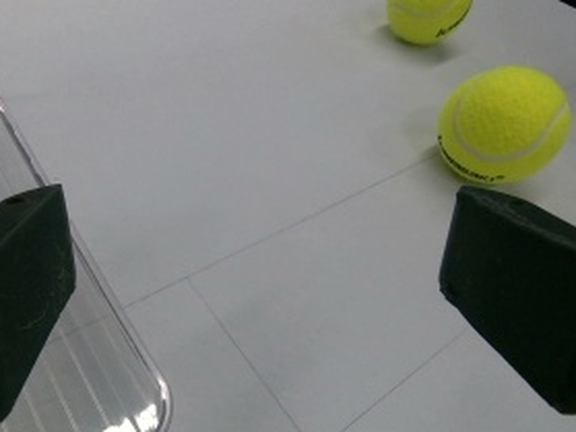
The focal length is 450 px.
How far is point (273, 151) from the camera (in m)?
0.266
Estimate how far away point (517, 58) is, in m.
0.396
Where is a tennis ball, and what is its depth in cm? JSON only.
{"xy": [506, 116], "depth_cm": 23.4}
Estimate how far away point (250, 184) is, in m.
0.245
